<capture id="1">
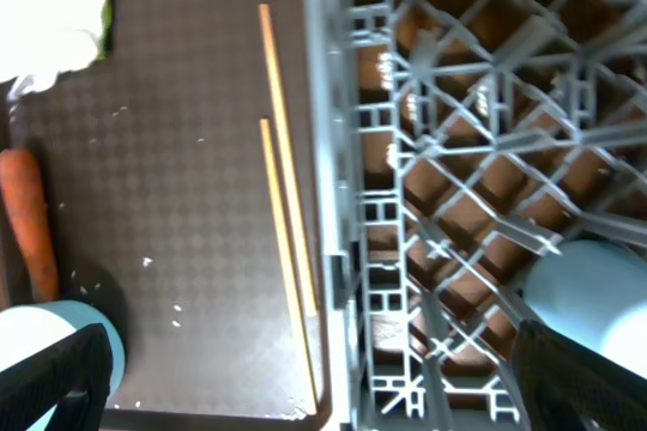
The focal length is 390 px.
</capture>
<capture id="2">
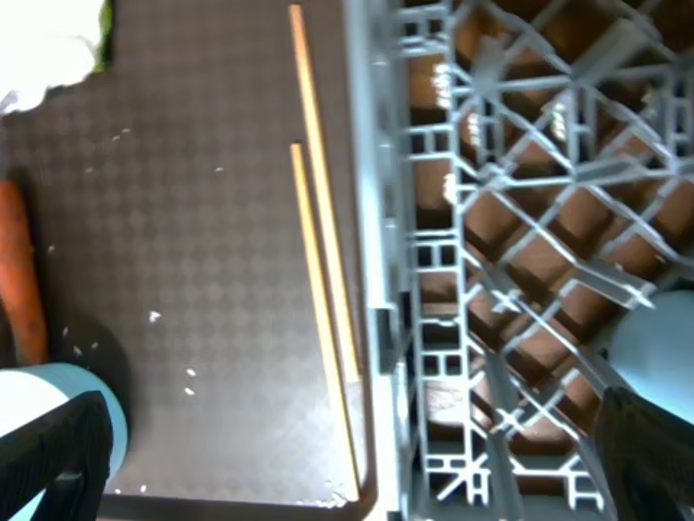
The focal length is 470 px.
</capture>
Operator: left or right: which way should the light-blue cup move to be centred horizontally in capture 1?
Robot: right
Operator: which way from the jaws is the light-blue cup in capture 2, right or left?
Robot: left
